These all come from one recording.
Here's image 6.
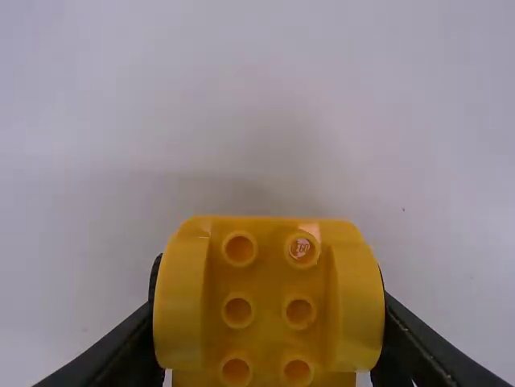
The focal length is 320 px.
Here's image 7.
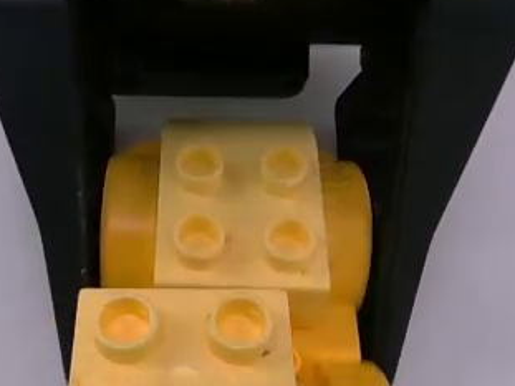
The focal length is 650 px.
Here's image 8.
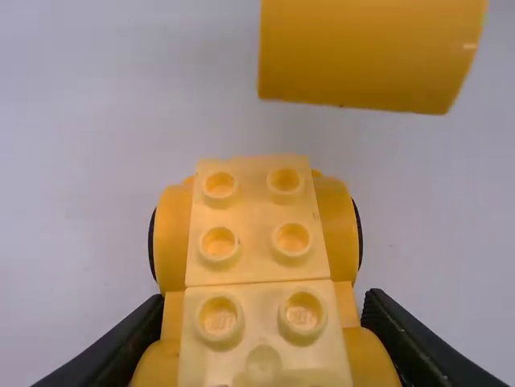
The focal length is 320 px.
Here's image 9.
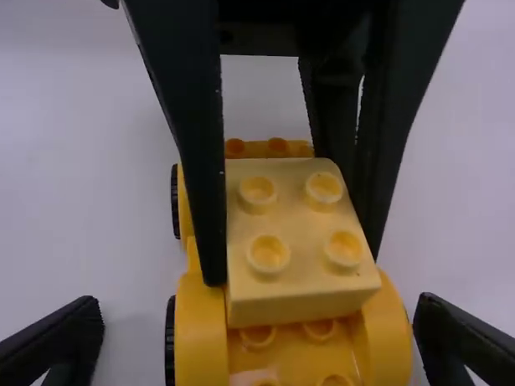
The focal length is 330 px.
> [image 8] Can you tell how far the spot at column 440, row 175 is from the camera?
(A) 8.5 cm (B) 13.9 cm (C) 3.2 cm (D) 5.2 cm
B
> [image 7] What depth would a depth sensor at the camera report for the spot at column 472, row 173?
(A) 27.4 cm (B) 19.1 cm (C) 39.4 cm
B
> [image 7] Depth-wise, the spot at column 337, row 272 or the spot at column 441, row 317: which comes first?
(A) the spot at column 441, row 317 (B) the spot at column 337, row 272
B
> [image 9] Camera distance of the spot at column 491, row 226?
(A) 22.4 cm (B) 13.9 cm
B
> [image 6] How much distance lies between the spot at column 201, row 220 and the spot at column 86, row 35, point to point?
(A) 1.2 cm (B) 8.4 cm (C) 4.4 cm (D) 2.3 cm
B
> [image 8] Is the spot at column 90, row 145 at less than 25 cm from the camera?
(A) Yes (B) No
A
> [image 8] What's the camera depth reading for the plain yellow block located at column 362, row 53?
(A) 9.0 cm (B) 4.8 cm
B
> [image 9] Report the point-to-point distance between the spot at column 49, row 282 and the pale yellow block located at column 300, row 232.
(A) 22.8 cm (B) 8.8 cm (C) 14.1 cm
B
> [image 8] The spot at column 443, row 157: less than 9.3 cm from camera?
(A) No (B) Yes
A
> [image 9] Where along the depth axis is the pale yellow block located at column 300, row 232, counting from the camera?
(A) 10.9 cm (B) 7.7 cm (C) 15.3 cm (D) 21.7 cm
B
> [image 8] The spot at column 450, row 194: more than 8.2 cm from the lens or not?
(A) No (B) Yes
B
